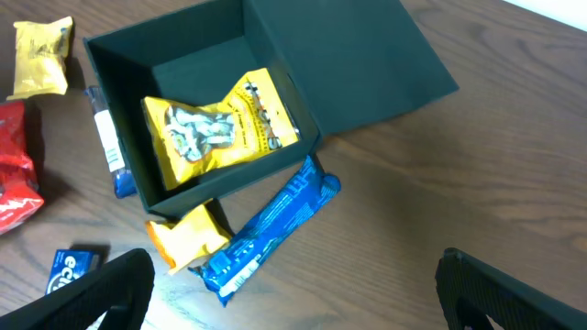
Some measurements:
If someone looked at this image through the back of the sheet, on which side of the red packet at pixel (21,201) would they see the small yellow packet at pixel (190,239), left or right?
A) left
B) right
A
Turn the image upside down: which of the blue packet at pixel (313,187) or the small yellow packet at pixel (190,239) would now appear higher?
A) the blue packet
B) the small yellow packet
B
If the camera were rotated 180 degrees about its viewing axis, would the red packet at pixel (21,201) appear to the left of the gripper?
A) no
B) yes
A
If the small yellow packet at pixel (190,239) and the blue packet at pixel (313,187) swapped places, would the small yellow packet at pixel (190,239) end up farther left in the picture?
A) yes
B) no
B
